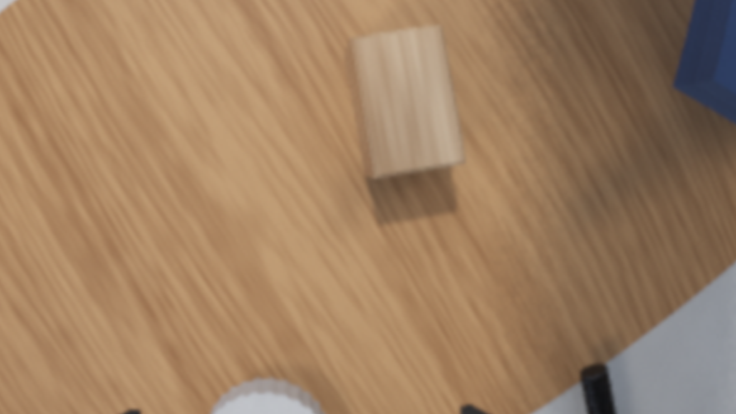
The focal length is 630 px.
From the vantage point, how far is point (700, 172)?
0.239 meters

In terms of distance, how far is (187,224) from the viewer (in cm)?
22.1

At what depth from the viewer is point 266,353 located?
0.228 meters

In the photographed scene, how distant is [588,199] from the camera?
23.5 centimetres

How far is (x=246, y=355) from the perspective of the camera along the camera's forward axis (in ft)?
0.747

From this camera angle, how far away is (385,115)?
7.37 inches

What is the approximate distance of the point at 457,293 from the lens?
0.764 feet

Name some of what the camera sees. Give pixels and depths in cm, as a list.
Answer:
- block (405, 102): 18.7 cm

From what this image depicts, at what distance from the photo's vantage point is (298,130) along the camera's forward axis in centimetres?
22.2
